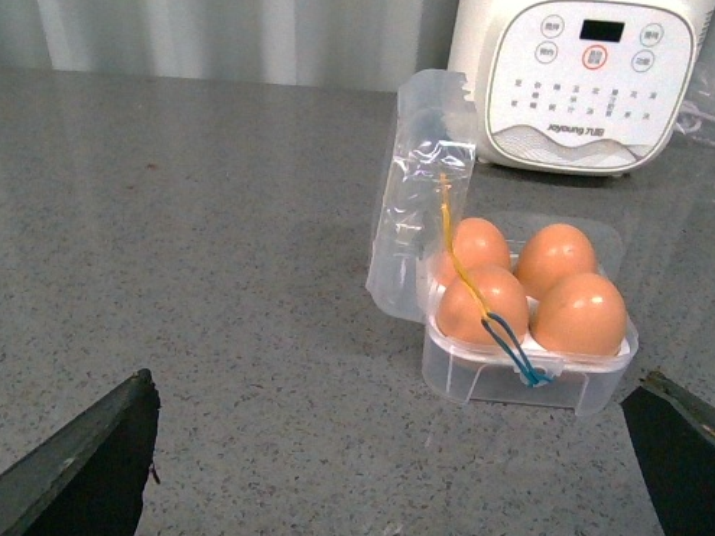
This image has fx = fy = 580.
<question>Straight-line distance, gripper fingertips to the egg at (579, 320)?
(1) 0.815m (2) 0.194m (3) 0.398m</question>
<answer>2</answer>
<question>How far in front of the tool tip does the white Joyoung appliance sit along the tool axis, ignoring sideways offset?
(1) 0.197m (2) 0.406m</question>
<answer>2</answer>
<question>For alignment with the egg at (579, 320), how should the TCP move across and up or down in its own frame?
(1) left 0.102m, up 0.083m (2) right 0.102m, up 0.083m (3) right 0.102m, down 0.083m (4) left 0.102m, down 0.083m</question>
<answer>3</answer>
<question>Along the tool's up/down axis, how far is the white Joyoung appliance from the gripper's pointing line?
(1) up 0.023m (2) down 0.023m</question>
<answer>1</answer>
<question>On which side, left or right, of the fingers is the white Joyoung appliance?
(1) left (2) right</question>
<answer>2</answer>
